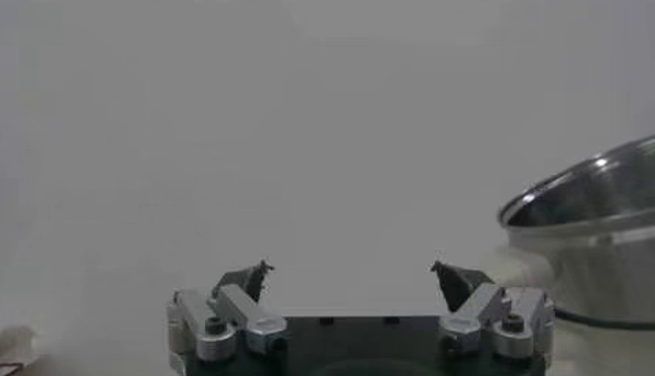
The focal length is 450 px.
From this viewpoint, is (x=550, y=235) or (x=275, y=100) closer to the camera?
(x=550, y=235)

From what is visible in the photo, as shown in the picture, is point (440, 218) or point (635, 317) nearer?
point (635, 317)

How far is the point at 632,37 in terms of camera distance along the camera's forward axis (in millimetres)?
653

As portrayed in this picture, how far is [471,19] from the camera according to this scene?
2.100ft

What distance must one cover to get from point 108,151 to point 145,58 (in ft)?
0.465

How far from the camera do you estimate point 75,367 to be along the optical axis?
0.646 meters

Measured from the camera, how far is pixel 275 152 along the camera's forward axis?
63.8 cm

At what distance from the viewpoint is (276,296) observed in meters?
0.652

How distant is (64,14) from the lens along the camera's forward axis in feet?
2.047

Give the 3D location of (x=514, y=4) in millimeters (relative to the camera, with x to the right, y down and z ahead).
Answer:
(274, -268, 643)

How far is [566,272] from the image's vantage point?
30.5cm

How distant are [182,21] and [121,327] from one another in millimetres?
443

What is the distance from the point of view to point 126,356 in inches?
25.45

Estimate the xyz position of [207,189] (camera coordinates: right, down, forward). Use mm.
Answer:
(-171, 1, 639)

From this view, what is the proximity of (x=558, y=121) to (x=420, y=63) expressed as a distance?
8.78 inches

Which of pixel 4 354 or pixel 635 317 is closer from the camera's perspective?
pixel 635 317

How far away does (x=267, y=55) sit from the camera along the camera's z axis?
630mm

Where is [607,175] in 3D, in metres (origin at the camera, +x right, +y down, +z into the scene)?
(0.294, -0.013, 0.468)

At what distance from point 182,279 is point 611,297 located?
532 mm

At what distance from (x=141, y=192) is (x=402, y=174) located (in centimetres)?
37.3

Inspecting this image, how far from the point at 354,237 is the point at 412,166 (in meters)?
0.131
